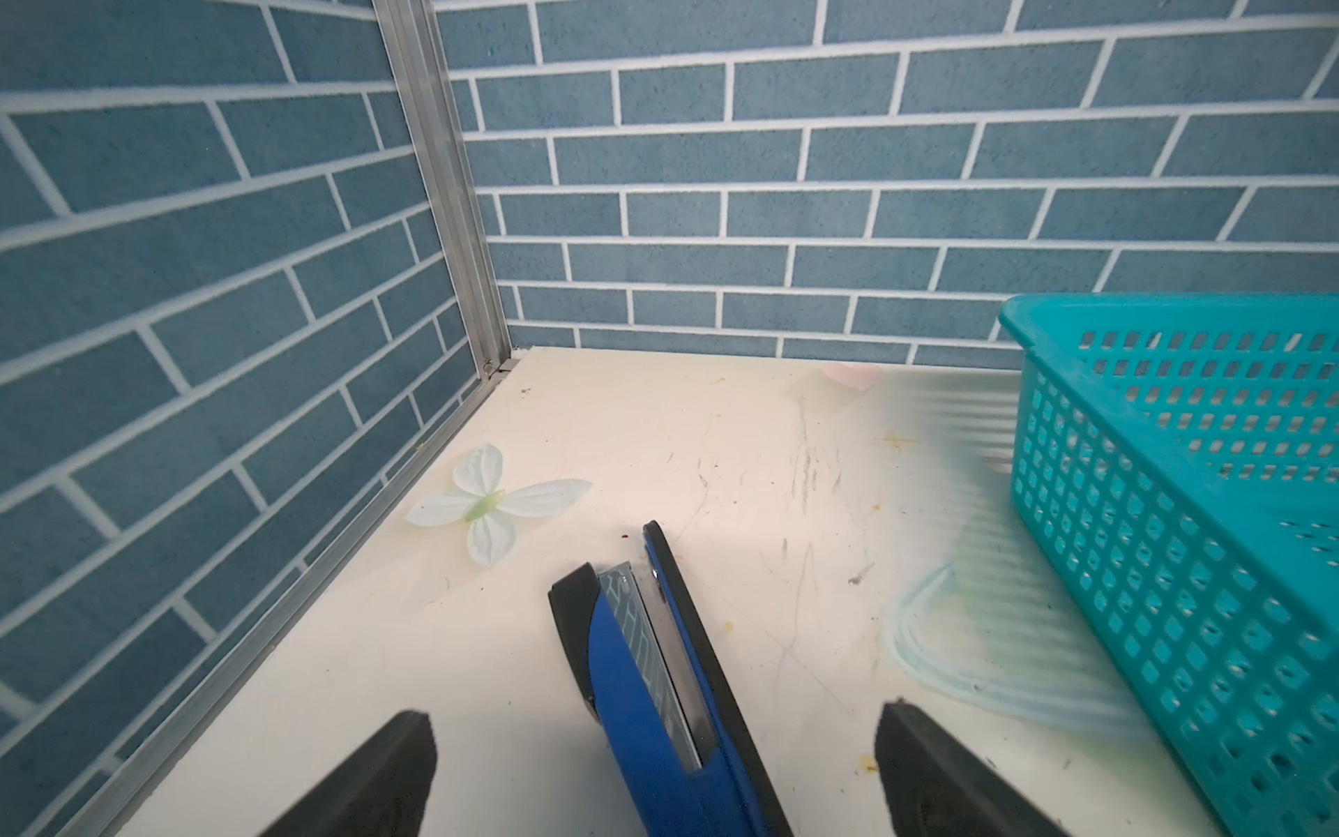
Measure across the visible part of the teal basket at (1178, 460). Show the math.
Actual size ≈ 20.3 cm
Opposite edges: (1169, 296), (1169, 745)
Size in pixels = 745 − 296 = 449 px
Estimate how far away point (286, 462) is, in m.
0.32
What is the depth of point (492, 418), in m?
0.39
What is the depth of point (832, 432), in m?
0.35
